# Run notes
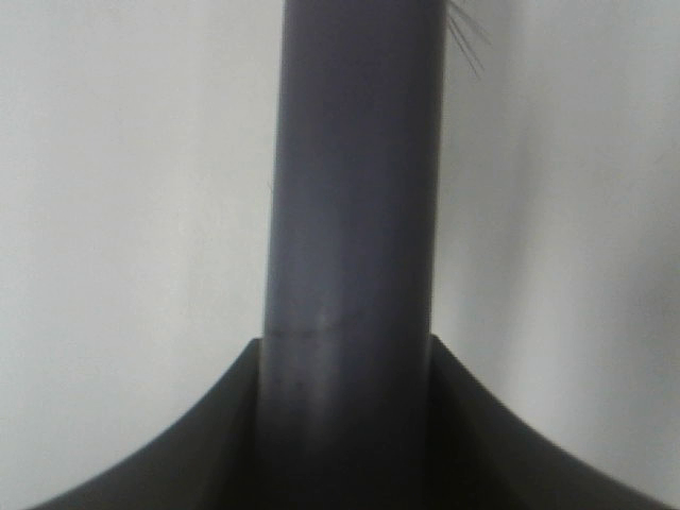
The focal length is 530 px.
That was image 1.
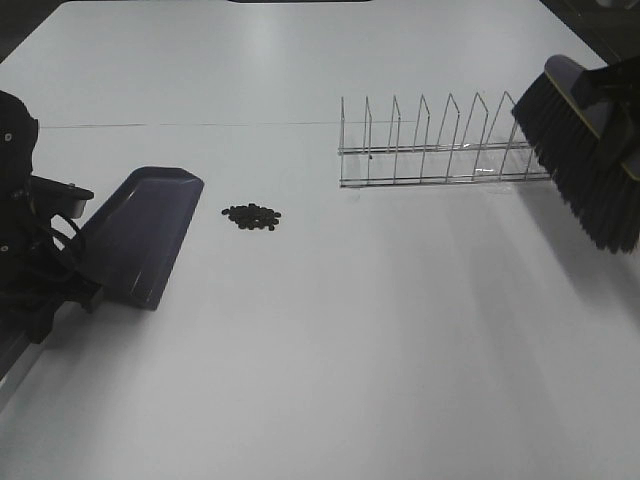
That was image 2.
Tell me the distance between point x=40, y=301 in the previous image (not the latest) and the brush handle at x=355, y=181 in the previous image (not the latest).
27.8 centimetres

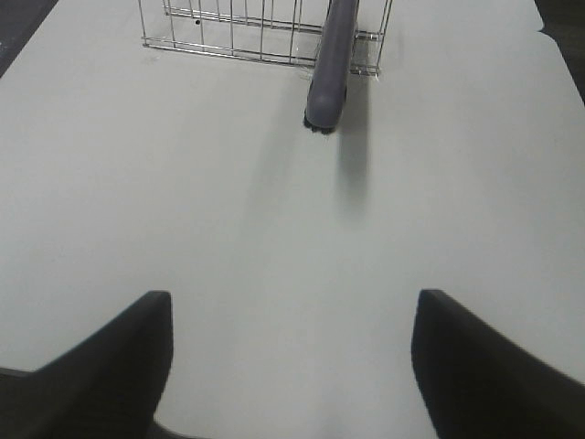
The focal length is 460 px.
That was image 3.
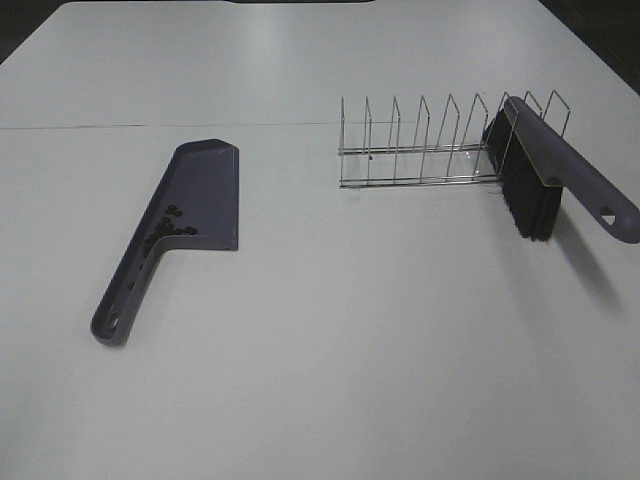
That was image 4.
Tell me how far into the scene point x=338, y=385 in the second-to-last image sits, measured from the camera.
33.6 centimetres

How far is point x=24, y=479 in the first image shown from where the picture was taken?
31.7 centimetres

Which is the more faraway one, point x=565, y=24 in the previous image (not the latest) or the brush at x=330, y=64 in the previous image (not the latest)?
Point x=565, y=24 in the previous image (not the latest)

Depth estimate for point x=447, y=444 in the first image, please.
8.7 centimetres

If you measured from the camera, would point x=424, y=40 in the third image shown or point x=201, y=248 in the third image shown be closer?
Point x=201, y=248 in the third image shown

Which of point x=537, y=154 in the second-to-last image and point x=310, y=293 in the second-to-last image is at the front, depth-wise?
Point x=310, y=293 in the second-to-last image

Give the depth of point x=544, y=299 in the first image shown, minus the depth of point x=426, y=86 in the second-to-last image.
-26.8 centimetres

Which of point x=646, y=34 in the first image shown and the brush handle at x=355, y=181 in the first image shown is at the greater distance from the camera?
Point x=646, y=34 in the first image shown

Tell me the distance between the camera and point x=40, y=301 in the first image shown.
30.8 centimetres

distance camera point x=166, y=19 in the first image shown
29.6 centimetres

